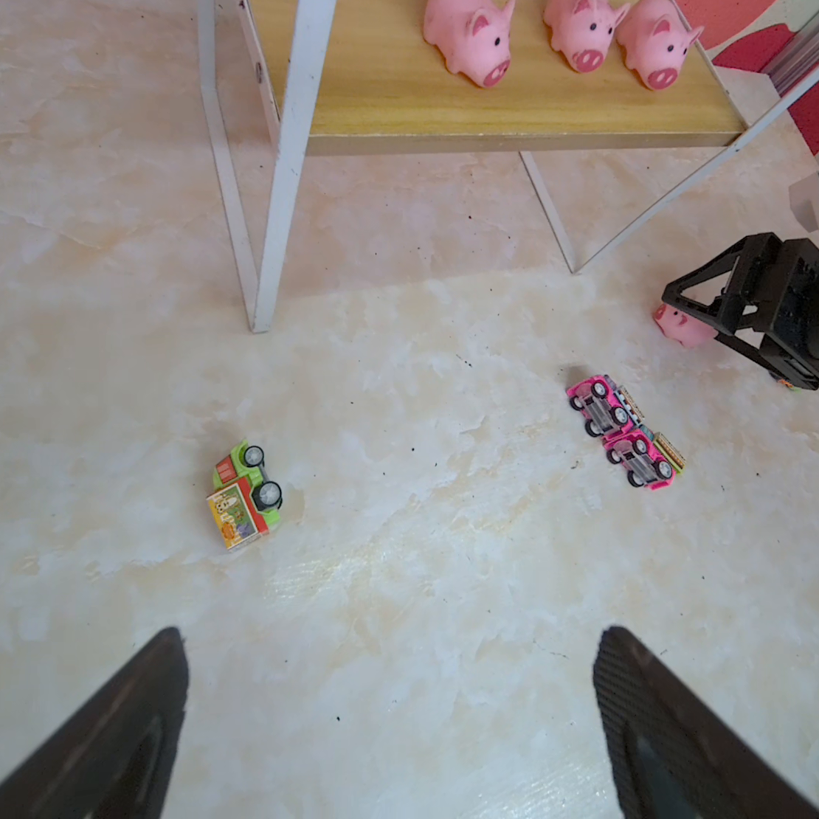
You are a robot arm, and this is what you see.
Ignoring sideways offset, the pig at x=467, y=27 is ahead of the fingertips along the gripper's pointing direction by 20 centimeters.
The lateral offset of the pig at x=467, y=27 from the gripper fingertips is 3 centimeters right.
